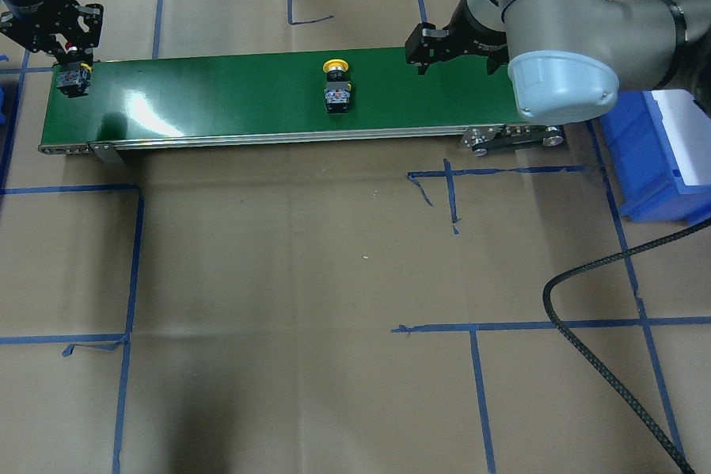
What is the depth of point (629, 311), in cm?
77.3
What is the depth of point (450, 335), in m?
0.773
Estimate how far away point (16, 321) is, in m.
0.813
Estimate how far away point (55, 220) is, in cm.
87.7
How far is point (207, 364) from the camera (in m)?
0.776
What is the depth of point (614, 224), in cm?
83.0
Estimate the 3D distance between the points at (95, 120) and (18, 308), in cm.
30.6
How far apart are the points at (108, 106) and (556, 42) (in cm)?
66.1
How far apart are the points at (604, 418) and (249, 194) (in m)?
0.573
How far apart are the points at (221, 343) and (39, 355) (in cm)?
26.3
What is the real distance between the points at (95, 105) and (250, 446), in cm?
55.7
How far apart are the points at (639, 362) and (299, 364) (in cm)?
45.8
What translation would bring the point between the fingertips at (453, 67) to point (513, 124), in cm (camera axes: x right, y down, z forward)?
11.8, 6.6, 8.7
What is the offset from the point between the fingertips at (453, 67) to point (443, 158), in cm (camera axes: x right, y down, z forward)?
2.8, 11.5, 13.8
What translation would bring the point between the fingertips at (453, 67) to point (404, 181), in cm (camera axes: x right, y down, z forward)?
-3.7, 15.2, 12.9
